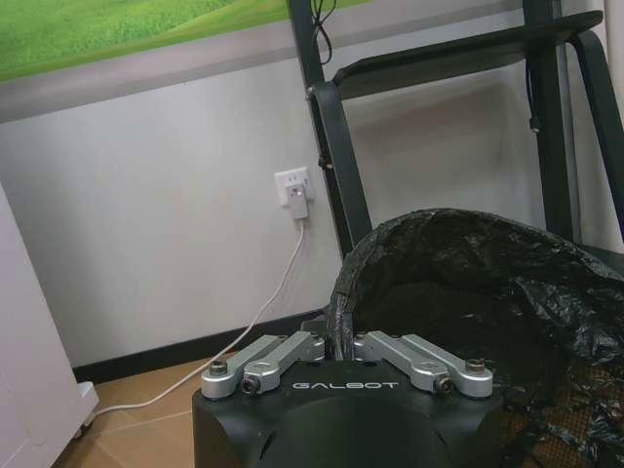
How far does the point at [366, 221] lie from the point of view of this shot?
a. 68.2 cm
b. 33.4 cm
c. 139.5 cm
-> a
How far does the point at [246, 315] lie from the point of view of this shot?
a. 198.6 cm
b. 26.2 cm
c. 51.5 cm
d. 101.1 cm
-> d
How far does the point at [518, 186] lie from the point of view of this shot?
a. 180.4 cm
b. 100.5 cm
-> b
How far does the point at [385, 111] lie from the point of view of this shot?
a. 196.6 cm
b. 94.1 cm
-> b
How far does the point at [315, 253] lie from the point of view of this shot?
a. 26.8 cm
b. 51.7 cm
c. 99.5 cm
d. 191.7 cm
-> c
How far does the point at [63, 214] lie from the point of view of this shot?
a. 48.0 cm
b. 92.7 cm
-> b
